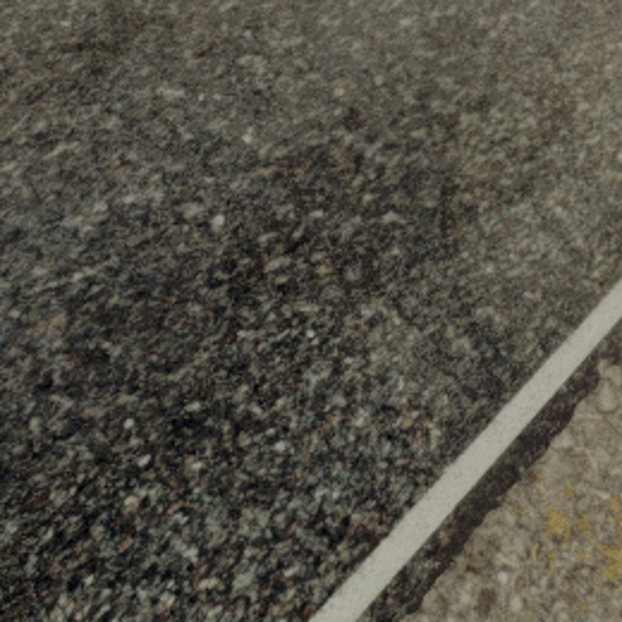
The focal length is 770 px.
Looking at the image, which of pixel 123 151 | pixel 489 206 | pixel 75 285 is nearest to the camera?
pixel 75 285

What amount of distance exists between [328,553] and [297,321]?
1.28 meters

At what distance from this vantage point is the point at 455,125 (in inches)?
218

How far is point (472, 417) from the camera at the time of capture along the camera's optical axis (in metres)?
4.77

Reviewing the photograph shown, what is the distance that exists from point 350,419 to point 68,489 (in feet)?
5.03

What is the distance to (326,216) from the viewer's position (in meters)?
5.05

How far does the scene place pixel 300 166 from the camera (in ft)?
16.9

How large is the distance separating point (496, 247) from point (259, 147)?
177cm

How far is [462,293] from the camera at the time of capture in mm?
5041

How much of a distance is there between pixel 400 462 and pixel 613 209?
2.55 m

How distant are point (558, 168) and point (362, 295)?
193 cm

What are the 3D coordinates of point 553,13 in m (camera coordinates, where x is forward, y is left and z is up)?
(6.18, -2.12, 2.60)

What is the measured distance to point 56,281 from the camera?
4581 millimetres

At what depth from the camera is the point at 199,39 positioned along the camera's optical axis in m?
5.42

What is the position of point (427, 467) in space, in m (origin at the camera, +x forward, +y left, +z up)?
(4.61, -0.69, -0.86)

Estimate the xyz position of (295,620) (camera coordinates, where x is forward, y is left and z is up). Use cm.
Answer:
(422, 5, -151)

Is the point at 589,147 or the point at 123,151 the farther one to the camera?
the point at 589,147

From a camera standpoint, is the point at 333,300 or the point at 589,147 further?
the point at 589,147

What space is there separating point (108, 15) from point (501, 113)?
3015 millimetres

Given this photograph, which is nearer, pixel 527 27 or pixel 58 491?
pixel 58 491

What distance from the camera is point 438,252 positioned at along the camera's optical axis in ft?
16.8

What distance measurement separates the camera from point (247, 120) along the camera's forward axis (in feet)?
17.1

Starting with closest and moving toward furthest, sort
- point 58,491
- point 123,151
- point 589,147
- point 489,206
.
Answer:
1. point 58,491
2. point 123,151
3. point 489,206
4. point 589,147
